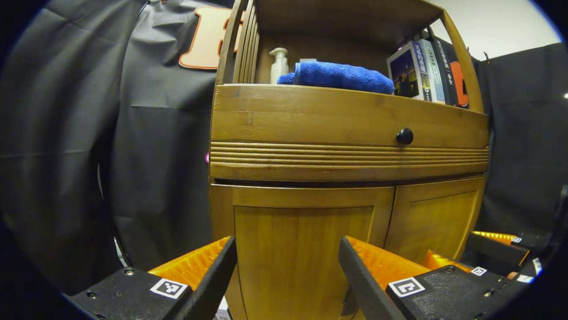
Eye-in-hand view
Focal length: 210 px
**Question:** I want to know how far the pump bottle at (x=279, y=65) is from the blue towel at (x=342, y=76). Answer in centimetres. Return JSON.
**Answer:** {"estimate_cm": 25.0}

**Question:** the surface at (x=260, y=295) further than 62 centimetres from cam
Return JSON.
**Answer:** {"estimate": false}

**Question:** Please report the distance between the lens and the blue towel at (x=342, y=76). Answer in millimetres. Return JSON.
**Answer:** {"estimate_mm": 285}

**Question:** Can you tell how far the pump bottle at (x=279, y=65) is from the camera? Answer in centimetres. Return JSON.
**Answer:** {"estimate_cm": 47.3}

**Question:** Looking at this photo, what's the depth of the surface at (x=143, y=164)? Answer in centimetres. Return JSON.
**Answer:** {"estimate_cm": 49.3}

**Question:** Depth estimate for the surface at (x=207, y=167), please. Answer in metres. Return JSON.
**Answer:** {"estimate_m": 0.606}

